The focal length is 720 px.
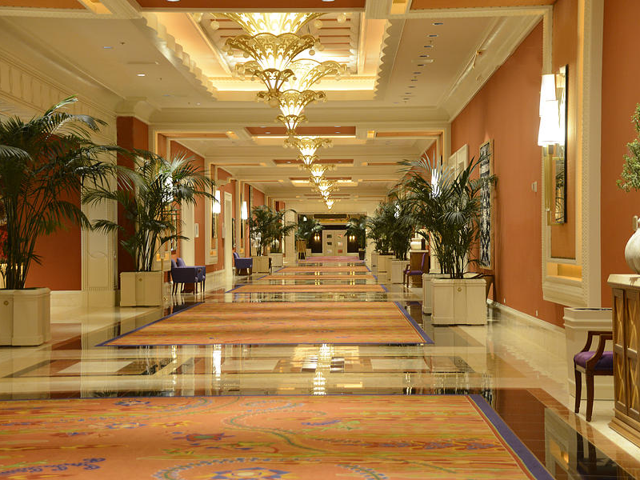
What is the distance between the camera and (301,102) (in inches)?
460

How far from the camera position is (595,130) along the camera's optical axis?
248 inches

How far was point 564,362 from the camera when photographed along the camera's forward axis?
7036 mm

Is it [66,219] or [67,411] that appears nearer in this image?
[67,411]

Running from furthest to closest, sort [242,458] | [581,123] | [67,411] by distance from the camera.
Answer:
[581,123]
[67,411]
[242,458]

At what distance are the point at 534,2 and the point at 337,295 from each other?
9.03 metres

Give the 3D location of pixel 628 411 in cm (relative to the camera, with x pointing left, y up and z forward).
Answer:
(-178, -99, 417)

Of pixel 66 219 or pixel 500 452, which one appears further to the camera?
pixel 66 219

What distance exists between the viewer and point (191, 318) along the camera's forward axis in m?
11.2

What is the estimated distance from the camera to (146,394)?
219 inches

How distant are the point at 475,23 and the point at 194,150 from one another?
1226 cm

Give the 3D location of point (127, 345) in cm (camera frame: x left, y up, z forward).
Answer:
(220, -120, 827)

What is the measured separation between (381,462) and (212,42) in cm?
930

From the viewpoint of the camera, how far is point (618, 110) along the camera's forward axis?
6.01 m

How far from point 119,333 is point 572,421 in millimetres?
6387

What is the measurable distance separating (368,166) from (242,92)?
11.5m

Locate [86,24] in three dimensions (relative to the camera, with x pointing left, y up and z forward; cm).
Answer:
(287, 264, 886)

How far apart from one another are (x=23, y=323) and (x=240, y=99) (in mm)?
7225

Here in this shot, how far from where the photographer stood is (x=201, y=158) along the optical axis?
835 inches

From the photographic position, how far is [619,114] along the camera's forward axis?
19.7 ft

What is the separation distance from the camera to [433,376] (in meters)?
6.18

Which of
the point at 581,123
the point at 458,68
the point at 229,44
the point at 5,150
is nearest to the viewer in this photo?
the point at 581,123

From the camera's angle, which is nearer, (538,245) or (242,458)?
(242,458)
